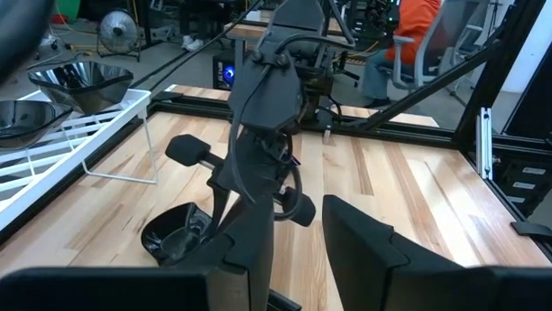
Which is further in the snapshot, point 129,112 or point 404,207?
point 404,207

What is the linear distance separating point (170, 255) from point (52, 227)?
0.184 metres

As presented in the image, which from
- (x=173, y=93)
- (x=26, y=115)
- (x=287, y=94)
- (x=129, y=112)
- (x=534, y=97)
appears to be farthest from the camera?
(x=534, y=97)

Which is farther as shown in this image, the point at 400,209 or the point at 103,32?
the point at 103,32

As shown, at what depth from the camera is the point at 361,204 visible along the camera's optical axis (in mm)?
481

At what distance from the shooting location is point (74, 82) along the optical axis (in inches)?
14.92

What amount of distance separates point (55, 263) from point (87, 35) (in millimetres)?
4626

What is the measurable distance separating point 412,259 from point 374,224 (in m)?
0.019

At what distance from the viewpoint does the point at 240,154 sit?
281mm

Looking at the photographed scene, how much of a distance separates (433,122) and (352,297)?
0.801 meters

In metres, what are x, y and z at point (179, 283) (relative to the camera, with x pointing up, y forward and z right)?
(-0.015, 0.035, -0.012)

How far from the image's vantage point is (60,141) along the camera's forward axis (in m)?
0.305

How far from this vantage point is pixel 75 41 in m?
3.747

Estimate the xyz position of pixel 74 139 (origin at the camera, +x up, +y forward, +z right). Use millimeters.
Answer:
(17, 304, -213)

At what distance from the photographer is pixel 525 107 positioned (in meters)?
2.448

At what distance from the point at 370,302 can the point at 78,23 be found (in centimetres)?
533.2

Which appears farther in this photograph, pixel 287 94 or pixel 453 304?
pixel 287 94

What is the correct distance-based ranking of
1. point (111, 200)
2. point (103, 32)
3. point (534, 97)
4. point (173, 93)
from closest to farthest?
point (111, 200), point (173, 93), point (534, 97), point (103, 32)

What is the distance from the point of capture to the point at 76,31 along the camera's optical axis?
3997 mm

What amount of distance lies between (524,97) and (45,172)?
3209mm

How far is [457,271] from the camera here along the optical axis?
4.0 centimetres

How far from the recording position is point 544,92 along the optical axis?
7.636ft

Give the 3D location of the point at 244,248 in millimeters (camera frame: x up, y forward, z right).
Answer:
(-21, 66, -7)
